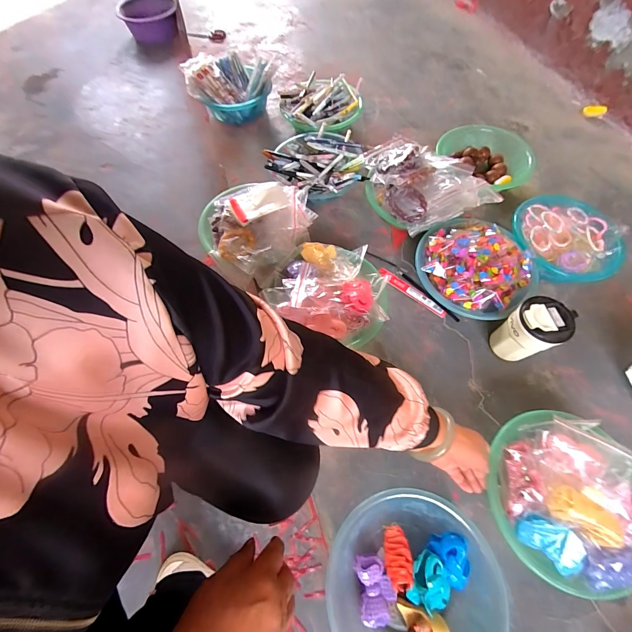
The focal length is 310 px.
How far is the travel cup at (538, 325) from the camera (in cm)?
56.4
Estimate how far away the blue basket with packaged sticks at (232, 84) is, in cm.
93.9
